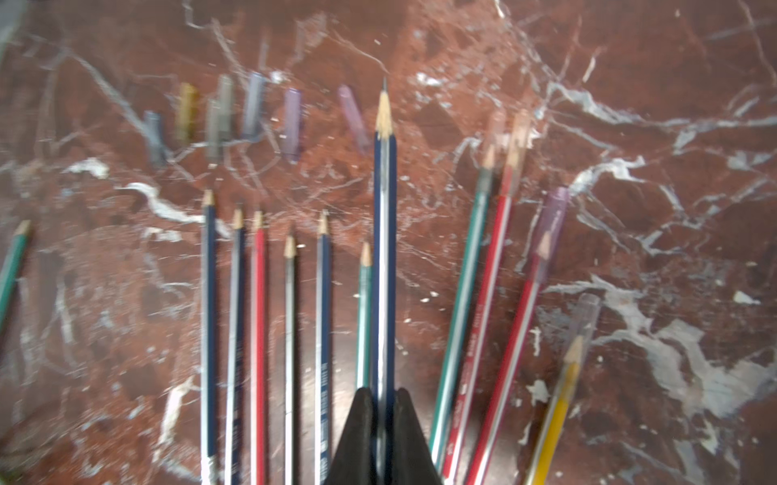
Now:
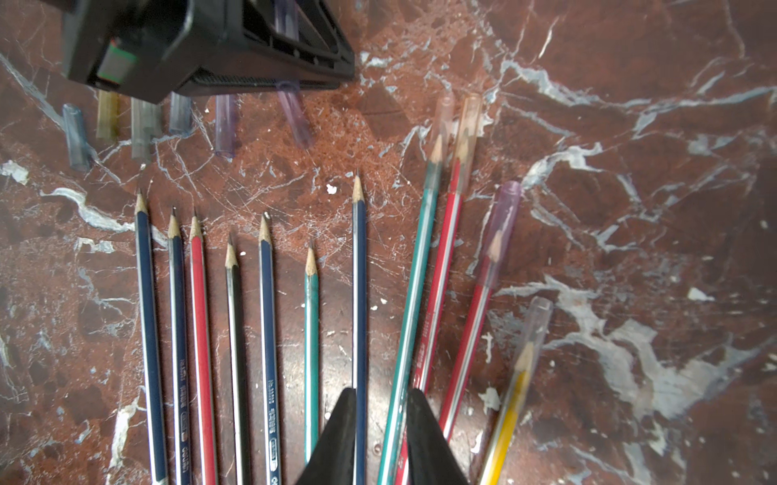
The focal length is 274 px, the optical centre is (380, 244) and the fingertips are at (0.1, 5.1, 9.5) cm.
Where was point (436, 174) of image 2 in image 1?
[488, 179]
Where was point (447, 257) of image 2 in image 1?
[498, 254]
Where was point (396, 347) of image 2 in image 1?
[446, 337]
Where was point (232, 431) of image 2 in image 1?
[283, 412]
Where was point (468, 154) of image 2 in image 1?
[519, 162]
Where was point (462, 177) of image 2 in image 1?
[514, 182]
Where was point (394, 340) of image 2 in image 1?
[443, 331]
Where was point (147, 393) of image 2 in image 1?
[202, 373]
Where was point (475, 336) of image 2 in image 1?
[525, 329]
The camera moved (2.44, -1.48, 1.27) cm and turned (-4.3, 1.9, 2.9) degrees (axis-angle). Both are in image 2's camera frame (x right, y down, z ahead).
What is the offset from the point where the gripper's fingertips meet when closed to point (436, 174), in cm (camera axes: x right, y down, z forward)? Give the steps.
In image 1: (488, 179)
Lens distortion: small
Without the rotation = (488, 179) rotated by (4.3, -1.9, -2.9) degrees = (476, 153)
Disparity in x = 476 - 436 = 40 px
Pixels from centre = 476 - 380 = 96 px
Depth = (focal length * move right - pixels from centre * move ahead) / disparity = (274 * 2.44 - 96 * 1.27) / 40 = (668.56 - 121.92) / 40 = 546.64 / 40 = 13.7 cm
Right of the camera ≈ 2.8 cm
Down from the camera ≈ -3.3 cm
Offset = (right, down, depth) - fingertips = (2.8, -3.3, 13.7) - (0.1, 5.1, 9.5) = (2.7, -8.4, 4.2) cm
Between the fingers? no
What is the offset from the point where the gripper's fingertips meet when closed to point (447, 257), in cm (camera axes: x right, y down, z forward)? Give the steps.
In image 1: (498, 254)
Lens distortion: small
Without the rotation = (498, 254) rotated by (4.3, -1.9, -2.9) degrees = (487, 228)
Disparity in x = 487 - 447 = 40 px
Pixels from centre = 487 - 380 = 107 px
Depth = (focal length * move right - pixels from centre * move ahead) / disparity = (274 * 2.44 - 107 * 1.27) / 40 = (668.56 - 135.89) / 40 = 532.67 / 40 = 13.3 cm
Right of the camera = (x - centre x) * depth / focal length = (447 - 380) * 13.3 / 274 = 3.3 cm
Down from the camera = (y - centre y) * depth / focal length = (257 - 244) * 13.3 / 274 = 0.6 cm
Offset = (right, down, depth) - fingertips = (3.3, 0.6, 13.3) - (0.1, 5.1, 9.5) = (3.2, -4.5, 3.8) cm
Between the fingers? no
